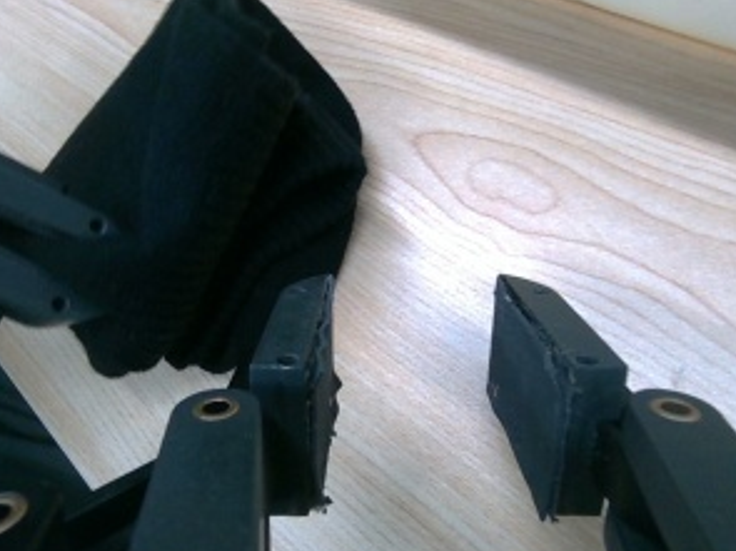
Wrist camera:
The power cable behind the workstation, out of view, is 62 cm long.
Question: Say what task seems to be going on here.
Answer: Handling or folding dark fabric

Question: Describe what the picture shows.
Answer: An open pair of dark gripper jaws is above a light wood-grain surface, with a bunched or folded piece of black fabric to the left.

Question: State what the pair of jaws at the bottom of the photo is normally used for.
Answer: They are used for grasping and holding objects.

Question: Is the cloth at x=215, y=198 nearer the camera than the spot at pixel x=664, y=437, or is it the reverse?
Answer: spot at pixel x=664, y=437

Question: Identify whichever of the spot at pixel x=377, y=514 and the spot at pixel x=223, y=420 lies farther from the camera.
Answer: spot at pixel x=377, y=514

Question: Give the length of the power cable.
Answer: 62 cm

